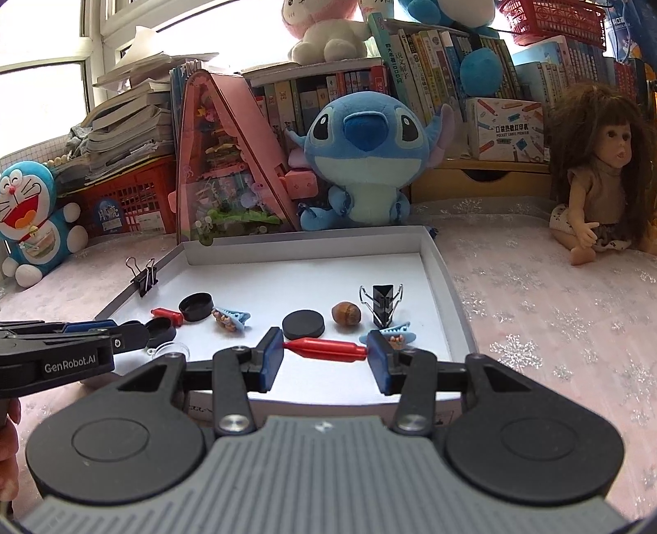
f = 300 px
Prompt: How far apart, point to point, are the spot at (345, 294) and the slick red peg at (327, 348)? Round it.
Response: Approximately 0.14 meters.

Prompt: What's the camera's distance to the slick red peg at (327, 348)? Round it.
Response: Roughly 0.14 meters.

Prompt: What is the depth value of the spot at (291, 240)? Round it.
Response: Around 0.35 meters.

